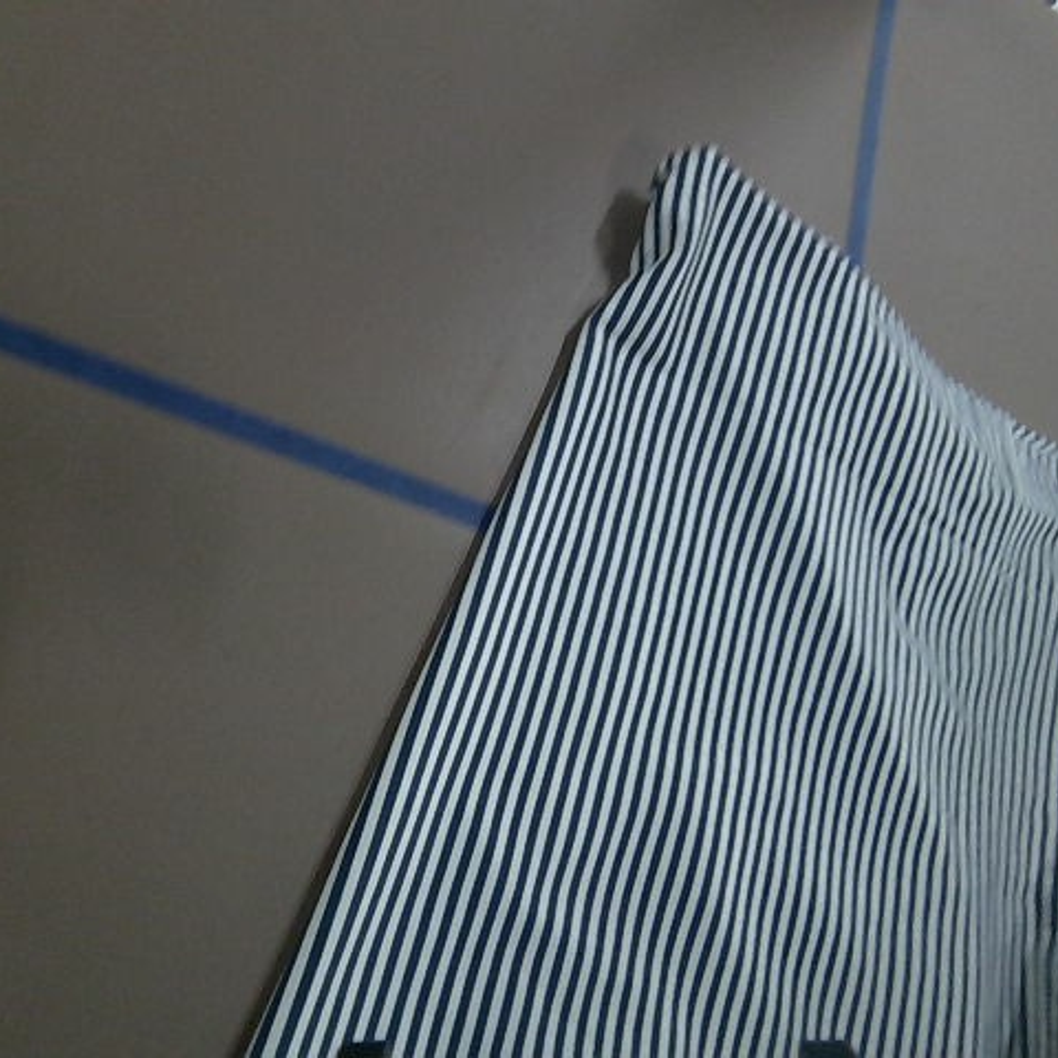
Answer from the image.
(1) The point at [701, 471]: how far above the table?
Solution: Its height is 0.0 in.
